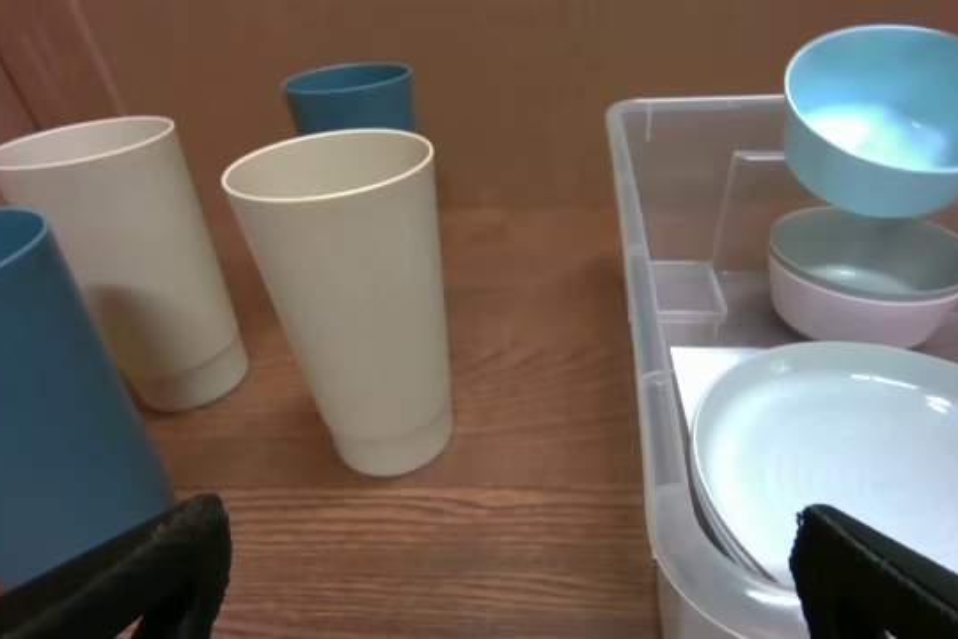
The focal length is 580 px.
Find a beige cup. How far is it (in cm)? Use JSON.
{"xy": [94, 171], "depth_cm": 27.5}
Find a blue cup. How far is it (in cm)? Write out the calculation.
Position in the image: (346, 96)
Edge pixels: (288, 100), (411, 95)
Span in pixels = sqrt((411 - 288)**2 + (100 - 95)**2) = 123 px
Actual span ~ 8.0 cm
Distance = focal length * actual span / span in pixels = 580 * 8.0 / 123 = 37.7 cm
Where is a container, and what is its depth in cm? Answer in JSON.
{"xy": [710, 187], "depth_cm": 43.4}
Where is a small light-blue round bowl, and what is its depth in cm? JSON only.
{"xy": [895, 148], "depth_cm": 34.1}
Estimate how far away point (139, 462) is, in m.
0.257
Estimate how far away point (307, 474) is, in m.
0.321
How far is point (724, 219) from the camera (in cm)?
44.5
